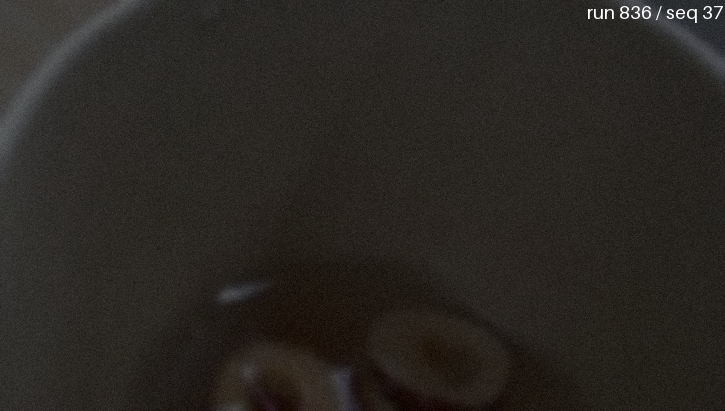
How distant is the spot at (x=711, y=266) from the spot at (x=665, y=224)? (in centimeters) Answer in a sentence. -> The real-world distance between the spot at (x=665, y=224) and the spot at (x=711, y=266) is approximately 0.7 cm.
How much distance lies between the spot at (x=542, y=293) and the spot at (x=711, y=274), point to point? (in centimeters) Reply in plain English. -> Straight-line distance, the spot at (x=542, y=293) to the spot at (x=711, y=274): 3.5 cm.
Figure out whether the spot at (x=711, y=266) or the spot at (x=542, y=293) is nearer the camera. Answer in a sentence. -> The spot at (x=542, y=293) and the spot at (x=711, y=266) differ in depth, and the closer of them is the spot at (x=711, y=266).
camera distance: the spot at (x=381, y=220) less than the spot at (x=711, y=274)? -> no
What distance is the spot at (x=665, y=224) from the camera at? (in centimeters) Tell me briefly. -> The spot at (x=665, y=224) is at a depth of 9.5 cm.
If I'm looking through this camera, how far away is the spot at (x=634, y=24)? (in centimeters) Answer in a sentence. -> Looking through the camera, the spot at (x=634, y=24) is about 9.0 cm away.
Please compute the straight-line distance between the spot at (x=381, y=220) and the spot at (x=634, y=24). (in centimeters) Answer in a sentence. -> A straight line from the spot at (x=381, y=220) to the spot at (x=634, y=24) would be 5.2 cm long.
